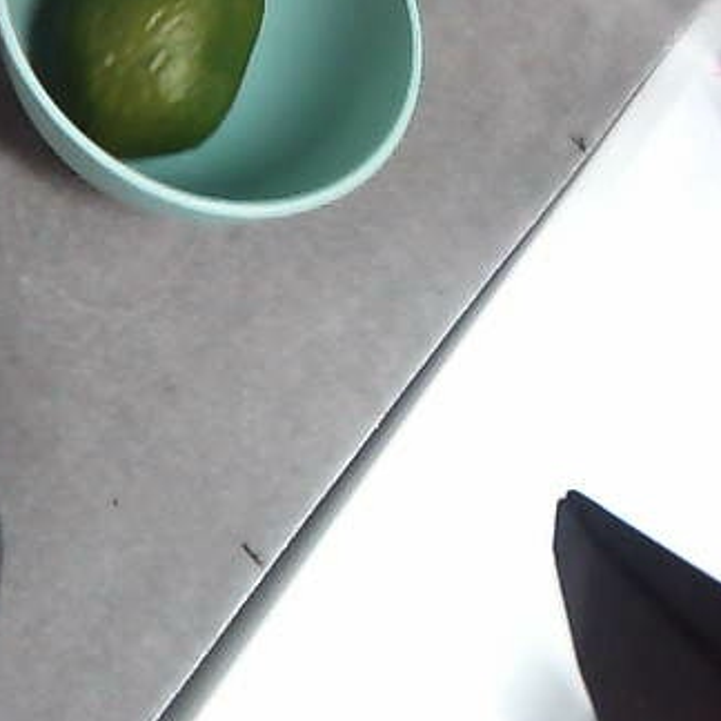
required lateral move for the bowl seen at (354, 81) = Right.
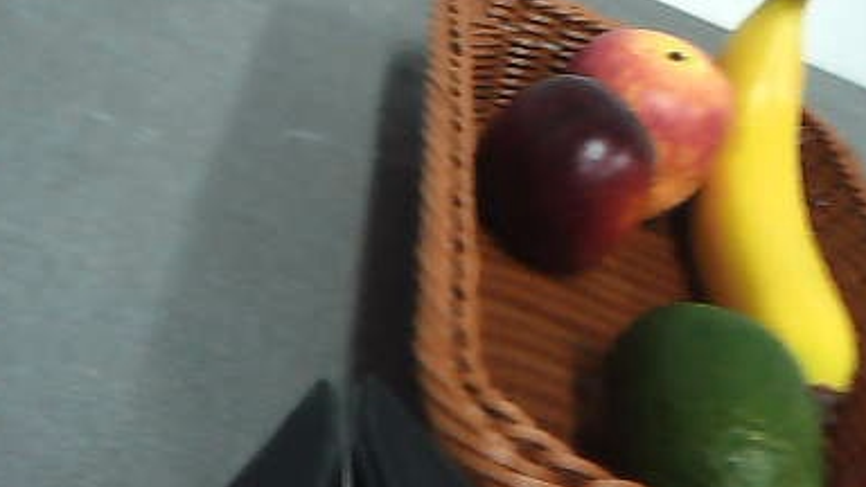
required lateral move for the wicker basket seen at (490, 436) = Right.
